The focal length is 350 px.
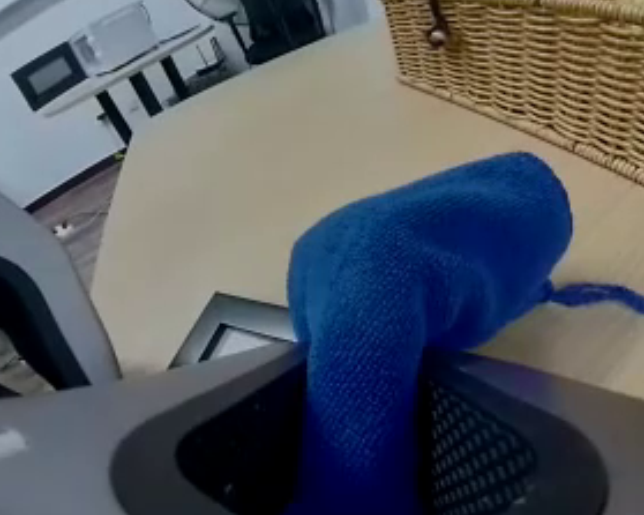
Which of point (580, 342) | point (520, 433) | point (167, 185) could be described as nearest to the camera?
point (520, 433)

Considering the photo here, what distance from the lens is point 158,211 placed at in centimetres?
29.1

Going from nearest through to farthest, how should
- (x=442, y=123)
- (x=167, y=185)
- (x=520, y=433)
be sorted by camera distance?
(x=520, y=433)
(x=442, y=123)
(x=167, y=185)

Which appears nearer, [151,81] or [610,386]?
[610,386]

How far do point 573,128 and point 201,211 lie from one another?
10.27 inches

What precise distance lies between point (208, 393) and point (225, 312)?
0.097 m

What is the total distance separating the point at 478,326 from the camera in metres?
0.103

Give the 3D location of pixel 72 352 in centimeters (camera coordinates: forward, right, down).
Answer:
(11.7, -9.0, 3.7)

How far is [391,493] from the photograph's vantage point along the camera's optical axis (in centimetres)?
8.2

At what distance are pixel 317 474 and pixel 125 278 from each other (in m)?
0.212

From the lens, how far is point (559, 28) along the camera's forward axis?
0.412ft

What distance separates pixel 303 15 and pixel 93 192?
6.523 ft

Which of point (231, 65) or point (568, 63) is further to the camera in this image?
point (231, 65)

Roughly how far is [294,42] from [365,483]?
2.271 m

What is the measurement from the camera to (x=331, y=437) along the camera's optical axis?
8.3 centimetres

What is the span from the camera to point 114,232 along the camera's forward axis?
29.4cm

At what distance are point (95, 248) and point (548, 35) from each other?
220.2cm

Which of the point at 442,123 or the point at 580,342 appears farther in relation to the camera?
the point at 442,123

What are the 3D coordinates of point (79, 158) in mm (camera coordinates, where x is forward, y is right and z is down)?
(2545, -2014, -721)

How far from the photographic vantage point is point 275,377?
0.280 ft

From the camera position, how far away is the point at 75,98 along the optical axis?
4.146ft

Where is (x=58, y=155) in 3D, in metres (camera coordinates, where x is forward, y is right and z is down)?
(2.468, -2.171, -0.719)

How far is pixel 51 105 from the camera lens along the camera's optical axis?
55.41 inches
